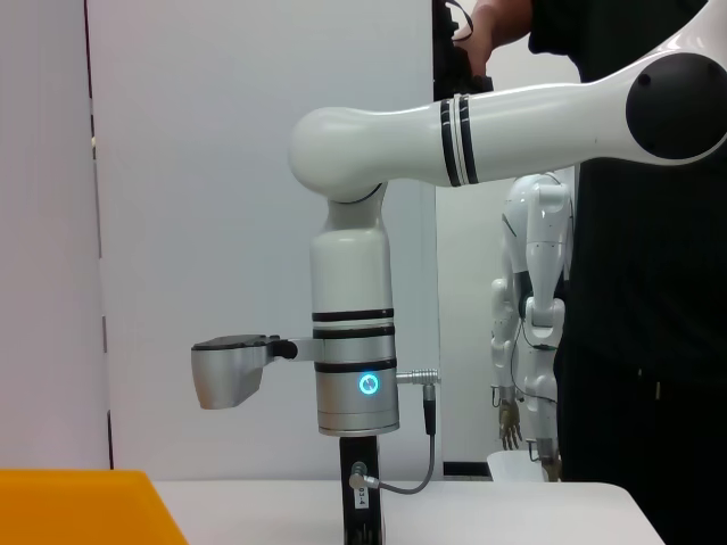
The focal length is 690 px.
depth reading for pixel (150, 373):
83 cm
depth reading for pixel (331, 120):
52 cm
depth reading for pixel (345, 75):
79 cm
depth reading for pixel (572, 214):
189 cm
